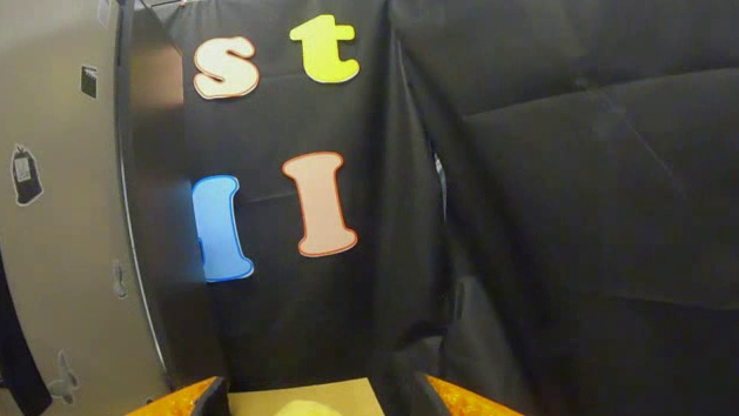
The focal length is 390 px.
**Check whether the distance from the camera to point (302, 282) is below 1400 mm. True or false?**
True

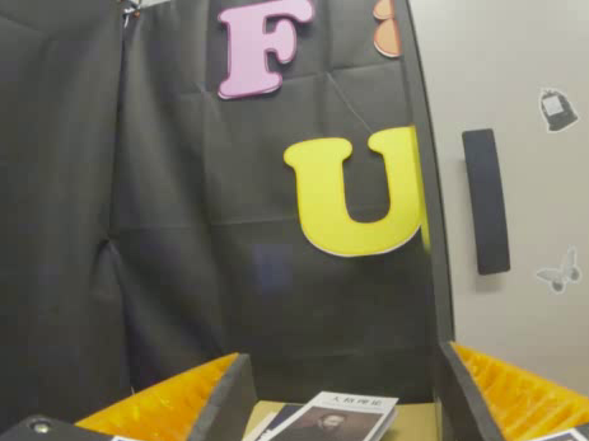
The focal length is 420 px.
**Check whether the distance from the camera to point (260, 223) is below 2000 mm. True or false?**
True

